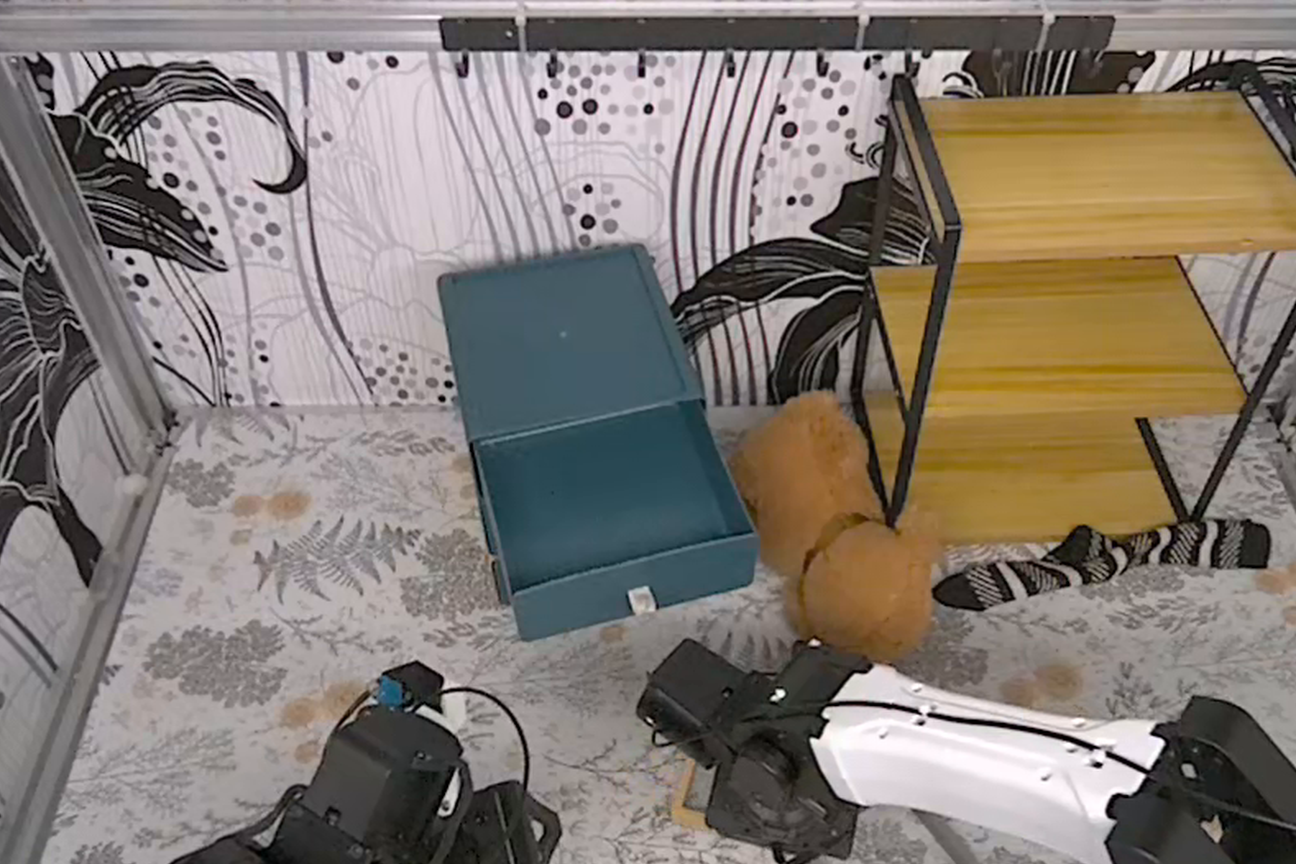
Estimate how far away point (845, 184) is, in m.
1.080
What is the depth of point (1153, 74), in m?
1.002
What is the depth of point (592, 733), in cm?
100.1
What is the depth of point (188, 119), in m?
1.017
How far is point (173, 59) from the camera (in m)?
0.978
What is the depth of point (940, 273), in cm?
87.2
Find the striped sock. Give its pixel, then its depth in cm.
(1086, 554), 110.1 cm
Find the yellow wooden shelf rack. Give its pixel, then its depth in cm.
(1226, 186), 94.3 cm
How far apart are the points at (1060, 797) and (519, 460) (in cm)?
56.6
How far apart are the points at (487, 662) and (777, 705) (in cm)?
43.7
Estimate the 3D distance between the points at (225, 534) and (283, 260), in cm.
26.6
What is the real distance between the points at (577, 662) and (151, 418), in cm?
55.0
